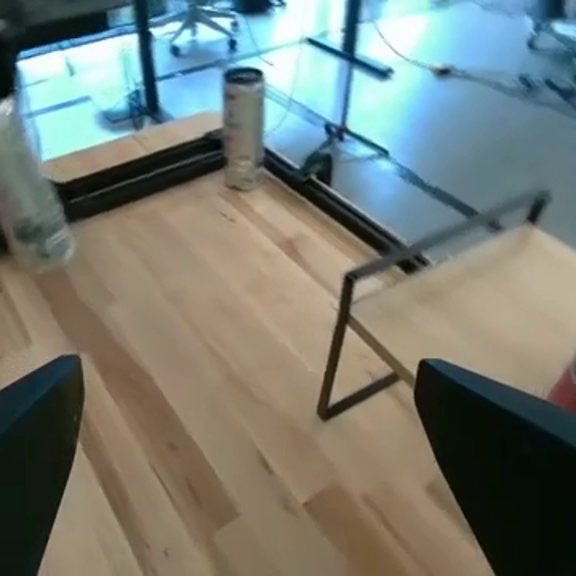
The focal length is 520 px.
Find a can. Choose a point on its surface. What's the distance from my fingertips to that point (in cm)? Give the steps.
Where the fingertips would meet: at (265, 377), depth ≈ 10.9 cm
Can: at (242, 79), depth ≈ 65.4 cm
Ahead = object depth − fingertip depth = 65.4 − 10.9 = 54.5 cm
Right of the fingertips ≈ 2.4 cm
Down from the fingertips ≈ -28.4 cm
Distance = √(ahead² + right² + down²) = √(54.5² + 2.4² + (-28.4)²) = 61.5 cm
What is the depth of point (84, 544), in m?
0.403
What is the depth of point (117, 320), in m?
0.575
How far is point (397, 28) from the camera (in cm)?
365.2
